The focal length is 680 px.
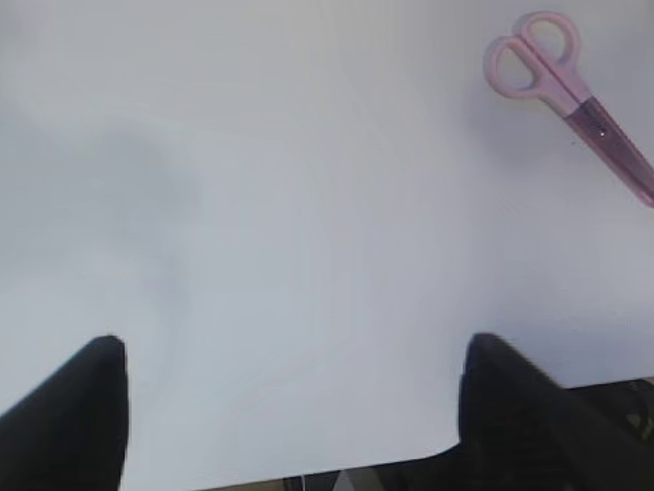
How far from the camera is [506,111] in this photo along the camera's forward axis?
0.373 metres

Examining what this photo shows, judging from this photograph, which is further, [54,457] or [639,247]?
[639,247]

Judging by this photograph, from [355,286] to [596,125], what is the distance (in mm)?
155

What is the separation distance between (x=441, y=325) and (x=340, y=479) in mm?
589

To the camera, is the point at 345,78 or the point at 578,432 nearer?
the point at 578,432

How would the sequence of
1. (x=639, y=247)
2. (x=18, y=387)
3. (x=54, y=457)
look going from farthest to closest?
(x=639, y=247)
(x=18, y=387)
(x=54, y=457)

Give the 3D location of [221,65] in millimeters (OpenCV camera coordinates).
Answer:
(-57, -96, 359)

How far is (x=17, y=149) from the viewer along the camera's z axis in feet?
1.141

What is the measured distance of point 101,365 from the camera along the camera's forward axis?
104mm

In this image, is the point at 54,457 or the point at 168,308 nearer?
the point at 54,457

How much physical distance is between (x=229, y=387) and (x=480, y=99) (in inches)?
8.01

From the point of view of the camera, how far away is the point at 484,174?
0.371 m

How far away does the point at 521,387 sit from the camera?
100mm

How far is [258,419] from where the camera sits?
358 mm

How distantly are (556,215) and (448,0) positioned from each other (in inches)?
5.12

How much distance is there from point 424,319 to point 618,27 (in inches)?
7.56

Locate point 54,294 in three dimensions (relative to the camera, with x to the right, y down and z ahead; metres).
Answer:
(-0.141, 0.026, 0.349)

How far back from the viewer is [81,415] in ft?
0.312

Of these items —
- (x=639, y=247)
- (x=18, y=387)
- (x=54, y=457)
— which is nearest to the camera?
(x=54, y=457)

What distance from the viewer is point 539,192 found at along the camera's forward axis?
0.374 metres

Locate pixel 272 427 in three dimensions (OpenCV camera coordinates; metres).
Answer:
(-0.029, 0.094, 0.358)

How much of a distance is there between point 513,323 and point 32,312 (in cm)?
25.1

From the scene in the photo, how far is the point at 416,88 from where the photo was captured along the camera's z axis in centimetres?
36.9
